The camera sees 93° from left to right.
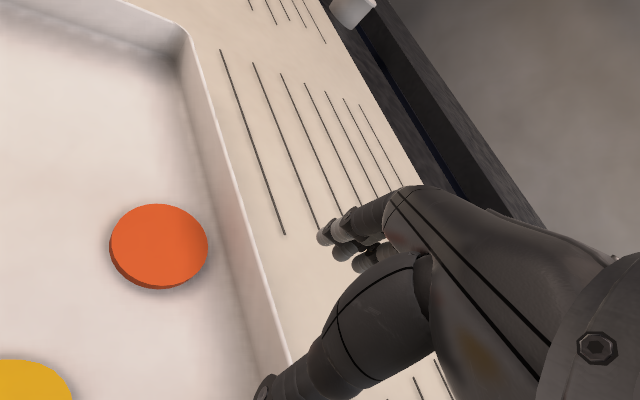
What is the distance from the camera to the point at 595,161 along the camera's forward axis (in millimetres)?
1556

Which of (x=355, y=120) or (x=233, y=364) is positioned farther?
(x=355, y=120)

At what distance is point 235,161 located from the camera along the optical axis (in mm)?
345

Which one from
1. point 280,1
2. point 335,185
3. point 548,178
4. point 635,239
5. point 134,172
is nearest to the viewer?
point 134,172

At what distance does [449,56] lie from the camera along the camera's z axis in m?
2.074

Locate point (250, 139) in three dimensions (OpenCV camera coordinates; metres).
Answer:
(-0.086, -0.075, 0.379)

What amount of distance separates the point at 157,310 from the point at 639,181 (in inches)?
80.60

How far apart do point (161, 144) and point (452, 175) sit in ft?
3.091

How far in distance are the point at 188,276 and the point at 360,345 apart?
0.627ft

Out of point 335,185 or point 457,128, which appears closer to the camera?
point 335,185

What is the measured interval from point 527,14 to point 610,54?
1.612 feet

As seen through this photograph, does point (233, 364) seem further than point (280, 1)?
No

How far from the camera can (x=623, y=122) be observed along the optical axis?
1.488m

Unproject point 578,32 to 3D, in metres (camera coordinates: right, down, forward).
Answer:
(1.359, -0.880, 1.609)

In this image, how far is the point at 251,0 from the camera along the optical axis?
602 mm

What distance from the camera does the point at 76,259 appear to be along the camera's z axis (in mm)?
199

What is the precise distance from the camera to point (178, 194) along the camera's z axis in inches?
10.69

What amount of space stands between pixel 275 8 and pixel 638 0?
187.8 centimetres

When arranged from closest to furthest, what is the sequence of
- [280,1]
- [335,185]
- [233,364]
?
[233,364] < [335,185] < [280,1]

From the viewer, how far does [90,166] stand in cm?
23.5

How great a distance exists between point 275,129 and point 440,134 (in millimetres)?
773

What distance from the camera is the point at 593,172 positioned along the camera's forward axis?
156.1 centimetres

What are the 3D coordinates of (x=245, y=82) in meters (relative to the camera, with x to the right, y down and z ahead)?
(-0.107, -0.169, 0.440)
